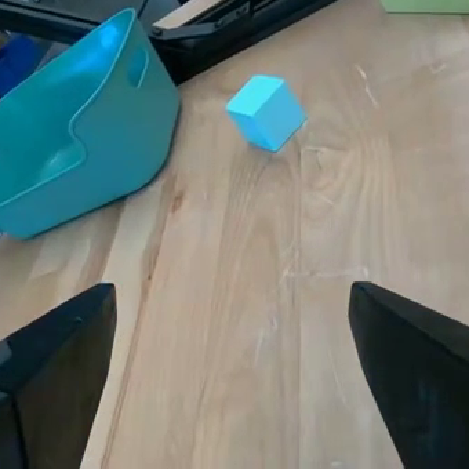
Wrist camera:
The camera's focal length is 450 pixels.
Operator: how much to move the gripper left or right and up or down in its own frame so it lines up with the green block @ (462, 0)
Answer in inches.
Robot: It's 5.2 in to the right and 3.3 in up.
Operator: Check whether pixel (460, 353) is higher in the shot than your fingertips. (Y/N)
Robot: N.
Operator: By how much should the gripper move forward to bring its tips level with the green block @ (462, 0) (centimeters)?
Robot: That'd be 16.5 cm.
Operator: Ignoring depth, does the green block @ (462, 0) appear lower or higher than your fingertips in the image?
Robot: The green block @ (462, 0) is higher in the image.
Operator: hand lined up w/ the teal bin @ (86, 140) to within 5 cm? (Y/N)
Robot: N
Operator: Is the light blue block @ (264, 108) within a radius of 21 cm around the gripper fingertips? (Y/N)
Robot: Y
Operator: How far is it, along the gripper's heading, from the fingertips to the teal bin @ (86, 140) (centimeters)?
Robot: The teal bin @ (86, 140) is 19.0 cm ahead.
